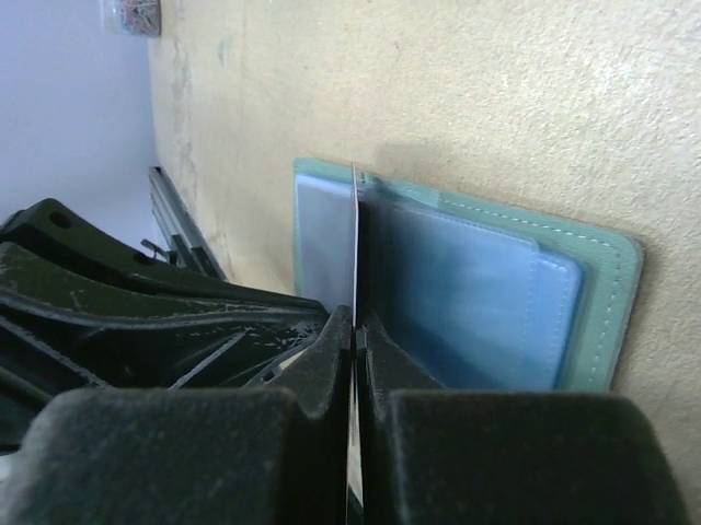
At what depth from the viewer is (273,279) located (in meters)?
0.280

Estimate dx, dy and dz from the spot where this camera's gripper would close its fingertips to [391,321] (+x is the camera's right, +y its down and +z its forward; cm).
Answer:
(1.4, 0.4, 1.1)

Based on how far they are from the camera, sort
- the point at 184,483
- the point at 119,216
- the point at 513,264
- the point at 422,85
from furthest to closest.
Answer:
the point at 119,216, the point at 422,85, the point at 513,264, the point at 184,483

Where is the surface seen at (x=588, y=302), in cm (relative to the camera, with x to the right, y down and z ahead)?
(5.3, 0.8, 9.8)

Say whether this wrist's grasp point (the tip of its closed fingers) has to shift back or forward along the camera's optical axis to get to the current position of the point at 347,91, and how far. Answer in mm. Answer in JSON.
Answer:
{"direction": "forward", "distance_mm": 22}

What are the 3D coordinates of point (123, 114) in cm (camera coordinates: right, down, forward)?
(-33.1, -21.7, 60.0)

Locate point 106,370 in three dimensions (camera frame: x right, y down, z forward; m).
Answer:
(-0.094, 0.038, 0.160)

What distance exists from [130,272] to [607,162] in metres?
0.163

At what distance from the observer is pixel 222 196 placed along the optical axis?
35.3 centimetres

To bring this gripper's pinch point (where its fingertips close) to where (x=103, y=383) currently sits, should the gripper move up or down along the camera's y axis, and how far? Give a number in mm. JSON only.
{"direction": "down", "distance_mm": 27}

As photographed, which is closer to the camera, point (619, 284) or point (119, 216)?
point (619, 284)

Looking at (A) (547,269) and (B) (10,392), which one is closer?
(A) (547,269)

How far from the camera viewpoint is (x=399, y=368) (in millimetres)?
89

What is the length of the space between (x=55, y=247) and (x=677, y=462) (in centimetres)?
19.4

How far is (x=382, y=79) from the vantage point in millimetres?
152

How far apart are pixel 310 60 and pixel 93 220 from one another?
0.596 m

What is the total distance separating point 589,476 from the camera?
0.099ft

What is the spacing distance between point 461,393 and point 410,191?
0.118 meters

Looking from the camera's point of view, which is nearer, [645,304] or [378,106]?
[645,304]

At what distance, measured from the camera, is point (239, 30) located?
0.870 feet

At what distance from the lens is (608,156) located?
90 mm

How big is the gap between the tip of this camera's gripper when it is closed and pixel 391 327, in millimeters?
19

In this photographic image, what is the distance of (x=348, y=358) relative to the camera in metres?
0.096

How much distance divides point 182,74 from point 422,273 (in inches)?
14.92

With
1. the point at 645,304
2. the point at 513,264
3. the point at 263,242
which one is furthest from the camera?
the point at 263,242

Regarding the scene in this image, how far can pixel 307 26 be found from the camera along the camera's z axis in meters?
0.192

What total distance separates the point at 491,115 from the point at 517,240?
0.113 ft
